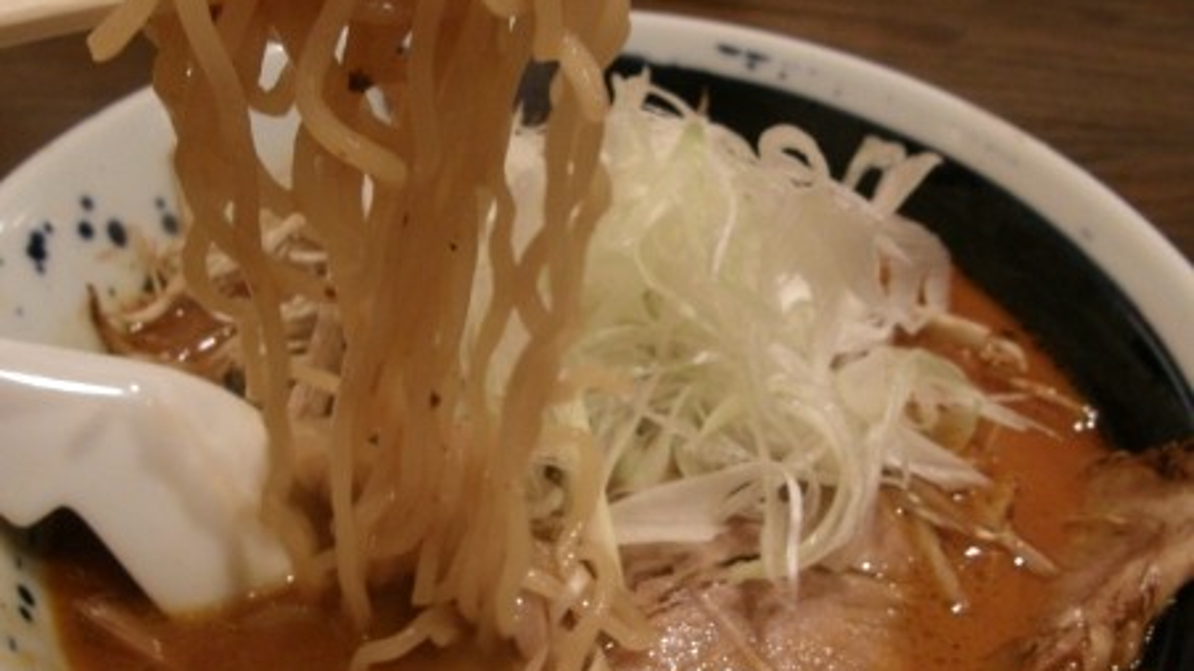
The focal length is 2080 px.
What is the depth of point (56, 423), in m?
0.296
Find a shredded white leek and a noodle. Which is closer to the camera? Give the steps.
Shredded white leek: at (756, 336), depth ≈ 32.2 cm
Noodle: at (410, 204), depth ≈ 27.2 cm
Depths: 27.2 < 32.2
Closer to the camera: noodle
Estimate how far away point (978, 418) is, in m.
0.343
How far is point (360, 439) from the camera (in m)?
0.294
